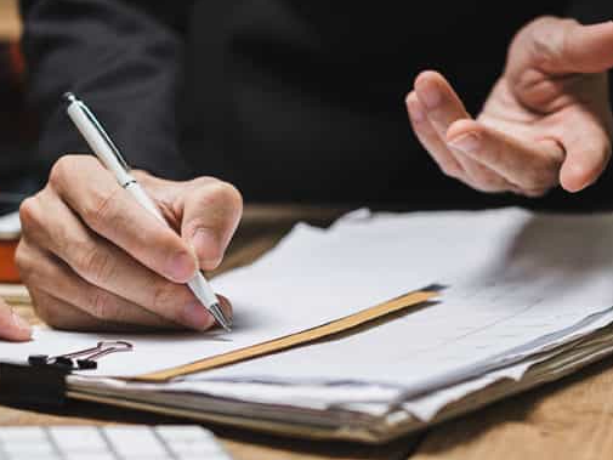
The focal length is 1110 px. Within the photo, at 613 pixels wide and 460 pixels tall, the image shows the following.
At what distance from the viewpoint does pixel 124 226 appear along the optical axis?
0.68m

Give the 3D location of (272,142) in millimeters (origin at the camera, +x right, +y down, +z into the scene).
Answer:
(-43, -109, 1380)

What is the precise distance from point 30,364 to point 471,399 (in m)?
0.23

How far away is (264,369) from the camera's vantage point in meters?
0.58

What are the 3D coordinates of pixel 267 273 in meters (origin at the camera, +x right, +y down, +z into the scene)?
(-0.03, 0.03, 0.84)

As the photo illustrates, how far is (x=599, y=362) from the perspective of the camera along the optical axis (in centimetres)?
69

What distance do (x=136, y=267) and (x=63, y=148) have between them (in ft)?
1.00

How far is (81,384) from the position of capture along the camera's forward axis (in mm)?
573

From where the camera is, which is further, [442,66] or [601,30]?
[442,66]

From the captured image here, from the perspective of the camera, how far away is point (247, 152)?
4.65 ft

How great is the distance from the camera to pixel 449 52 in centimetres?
135

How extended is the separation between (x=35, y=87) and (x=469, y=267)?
49 centimetres

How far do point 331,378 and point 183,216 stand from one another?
0.21 meters

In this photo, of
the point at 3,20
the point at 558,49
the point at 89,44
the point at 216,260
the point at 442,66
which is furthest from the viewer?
the point at 3,20

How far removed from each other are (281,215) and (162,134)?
0.86 ft

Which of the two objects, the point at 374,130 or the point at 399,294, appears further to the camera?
the point at 374,130

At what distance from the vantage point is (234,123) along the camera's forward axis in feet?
4.67

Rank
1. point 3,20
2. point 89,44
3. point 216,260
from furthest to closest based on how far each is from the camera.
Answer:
point 3,20 > point 89,44 > point 216,260

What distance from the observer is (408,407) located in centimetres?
53

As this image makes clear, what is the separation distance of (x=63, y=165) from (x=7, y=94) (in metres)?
2.05

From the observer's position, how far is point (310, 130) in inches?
53.5

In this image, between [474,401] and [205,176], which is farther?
[205,176]

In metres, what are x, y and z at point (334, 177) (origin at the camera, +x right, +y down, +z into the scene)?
(0.03, -0.06, 1.37)
